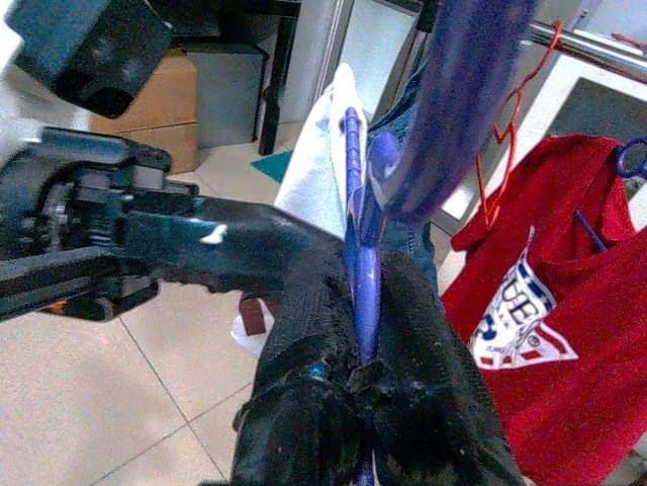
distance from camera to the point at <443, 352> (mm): 62
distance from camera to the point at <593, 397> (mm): 436
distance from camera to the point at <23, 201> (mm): 121
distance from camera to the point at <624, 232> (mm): 451
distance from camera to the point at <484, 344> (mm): 577
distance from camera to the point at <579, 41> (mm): 423
